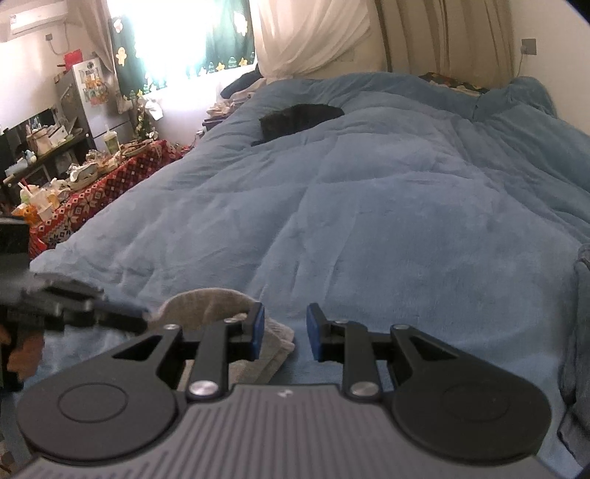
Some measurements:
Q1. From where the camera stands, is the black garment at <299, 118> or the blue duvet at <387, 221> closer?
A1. The blue duvet.

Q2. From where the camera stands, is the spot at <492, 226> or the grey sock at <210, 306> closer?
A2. The grey sock at <210, 306>.

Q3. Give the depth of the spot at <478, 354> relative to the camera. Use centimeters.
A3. 15.6 centimeters.

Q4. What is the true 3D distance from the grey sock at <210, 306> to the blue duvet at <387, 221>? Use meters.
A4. 0.221 meters.

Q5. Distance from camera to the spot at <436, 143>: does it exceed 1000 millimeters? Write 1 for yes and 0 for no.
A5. 0

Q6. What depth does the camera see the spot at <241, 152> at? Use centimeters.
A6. 82.7 centimeters.

